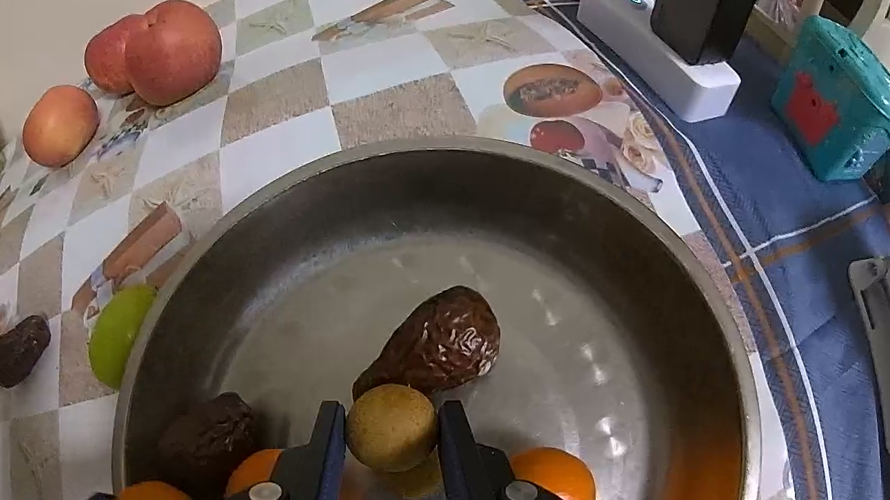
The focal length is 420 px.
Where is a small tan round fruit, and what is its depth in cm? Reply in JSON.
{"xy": [390, 423], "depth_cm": 10.8}
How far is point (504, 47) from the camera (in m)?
0.20
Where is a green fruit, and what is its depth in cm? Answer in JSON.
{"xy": [118, 324], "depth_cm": 15.3}
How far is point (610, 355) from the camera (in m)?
0.14
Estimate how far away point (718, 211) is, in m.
0.15
